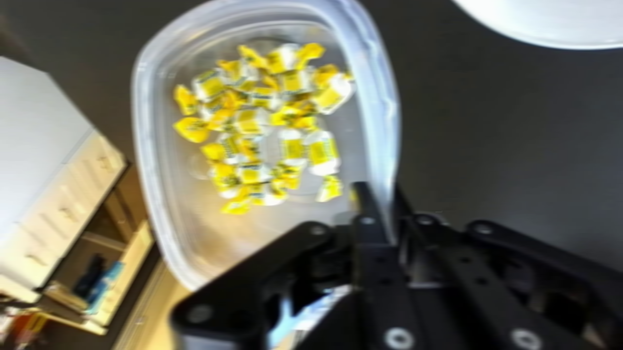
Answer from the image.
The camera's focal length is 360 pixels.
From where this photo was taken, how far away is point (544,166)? Along the camera's viewing axis, point (544,166) is 340 mm out.
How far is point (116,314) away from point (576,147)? A string stretched from point (116,314) to point (576,147) would measure 2948 mm.
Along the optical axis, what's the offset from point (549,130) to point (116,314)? Subtracting the depth of point (549,130) from that of point (116,314) gives 2239 mm.
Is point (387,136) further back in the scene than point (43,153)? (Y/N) N.
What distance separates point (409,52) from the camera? Along the camera's viewing axis, point (409,52) is 278 mm out.
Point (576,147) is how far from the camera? The camera sees point (576,147) at a depth of 313 mm.
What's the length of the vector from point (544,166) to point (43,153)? The distance of point (544,166) from point (43,153) is about 1738 mm.
